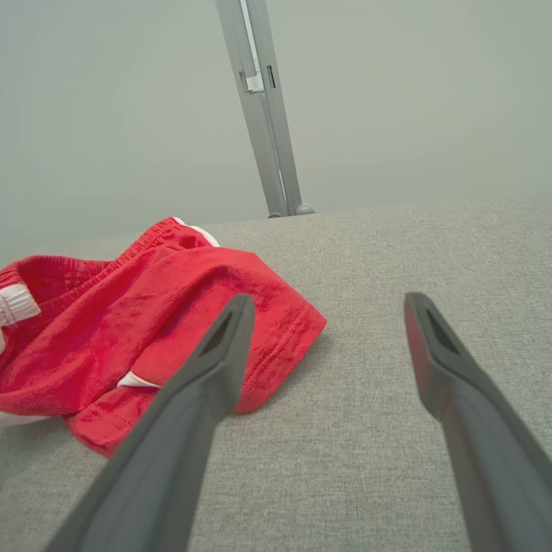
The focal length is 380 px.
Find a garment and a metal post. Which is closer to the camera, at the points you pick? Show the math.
Garment: at (131, 330), depth ≈ 22.6 cm
Metal post: at (261, 108), depth ≈ 60.7 cm
Compare the depths: 22.6 < 60.7
Closer: garment
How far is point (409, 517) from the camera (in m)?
0.169
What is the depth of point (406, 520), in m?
0.168
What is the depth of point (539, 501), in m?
0.056
